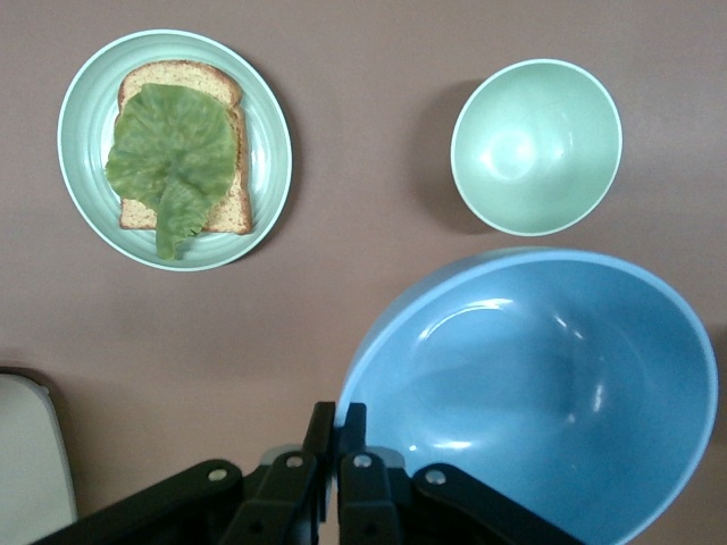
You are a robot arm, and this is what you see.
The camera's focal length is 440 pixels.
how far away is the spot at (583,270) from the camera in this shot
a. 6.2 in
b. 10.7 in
a

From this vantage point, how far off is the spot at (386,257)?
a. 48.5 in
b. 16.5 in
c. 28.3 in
b

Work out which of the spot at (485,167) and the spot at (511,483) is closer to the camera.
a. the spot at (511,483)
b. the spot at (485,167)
a

